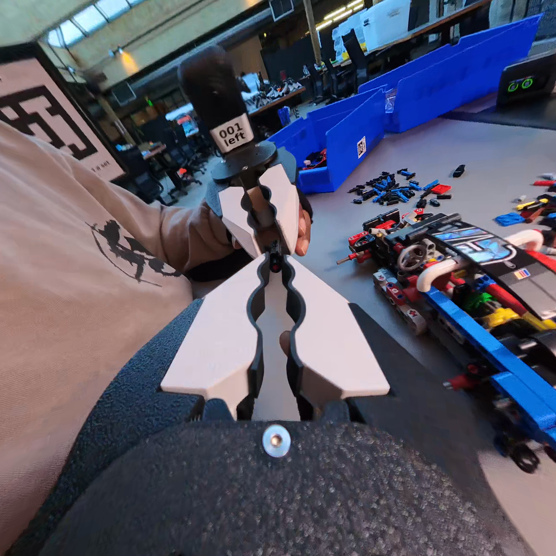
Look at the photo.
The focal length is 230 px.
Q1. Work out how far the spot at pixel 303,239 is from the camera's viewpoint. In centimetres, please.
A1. I'd say 23.0 centimetres.

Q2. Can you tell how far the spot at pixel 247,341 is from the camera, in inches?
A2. Its depth is about 3.0 inches.

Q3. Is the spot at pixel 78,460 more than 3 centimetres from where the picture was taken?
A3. yes

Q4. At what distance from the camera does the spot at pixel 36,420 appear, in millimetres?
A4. It's 143 millimetres away.

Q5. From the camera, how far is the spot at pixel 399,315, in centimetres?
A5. The camera is 20.6 centimetres from the spot at pixel 399,315.

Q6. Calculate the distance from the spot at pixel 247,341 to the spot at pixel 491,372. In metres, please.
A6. It's about 0.144 metres.

